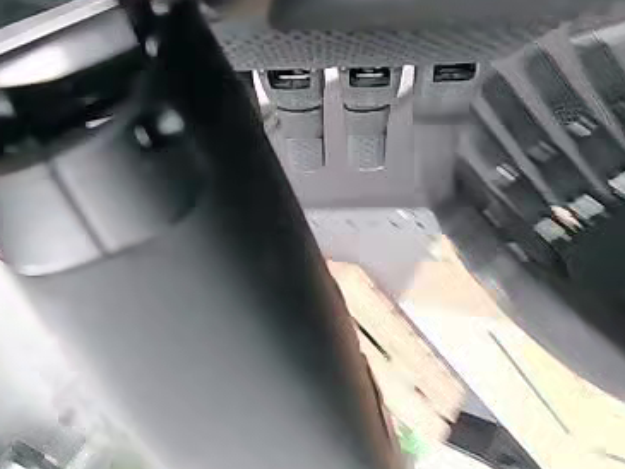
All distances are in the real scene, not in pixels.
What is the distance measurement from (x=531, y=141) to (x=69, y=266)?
0.726 feet

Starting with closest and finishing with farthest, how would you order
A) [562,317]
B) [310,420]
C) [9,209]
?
[9,209] < [310,420] < [562,317]

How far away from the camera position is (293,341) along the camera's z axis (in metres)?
0.07

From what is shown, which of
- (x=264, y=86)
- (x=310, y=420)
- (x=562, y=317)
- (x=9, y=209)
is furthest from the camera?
(x=562, y=317)

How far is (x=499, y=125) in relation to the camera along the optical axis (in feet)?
0.76

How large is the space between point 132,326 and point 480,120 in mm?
206

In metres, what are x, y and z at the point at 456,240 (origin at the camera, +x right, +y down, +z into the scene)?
(0.055, 0.002, 0.201)

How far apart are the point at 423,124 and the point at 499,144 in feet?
0.36

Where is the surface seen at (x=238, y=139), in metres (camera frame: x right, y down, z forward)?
(-0.009, -0.011, 0.061)

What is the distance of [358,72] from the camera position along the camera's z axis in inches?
4.57

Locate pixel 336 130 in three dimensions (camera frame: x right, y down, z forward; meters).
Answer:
(0.007, -0.031, 0.155)

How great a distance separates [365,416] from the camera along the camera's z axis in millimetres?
82

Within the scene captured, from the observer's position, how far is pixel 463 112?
13.4cm

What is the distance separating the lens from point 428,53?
0.275 ft

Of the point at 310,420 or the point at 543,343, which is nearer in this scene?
the point at 310,420

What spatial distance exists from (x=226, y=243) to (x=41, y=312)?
2.4cm

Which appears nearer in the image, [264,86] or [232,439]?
[232,439]

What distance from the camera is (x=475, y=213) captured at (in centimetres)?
19.8

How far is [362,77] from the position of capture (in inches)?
4.63

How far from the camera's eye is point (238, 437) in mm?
69

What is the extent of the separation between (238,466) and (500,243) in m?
0.15

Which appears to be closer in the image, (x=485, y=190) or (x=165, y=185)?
(x=165, y=185)
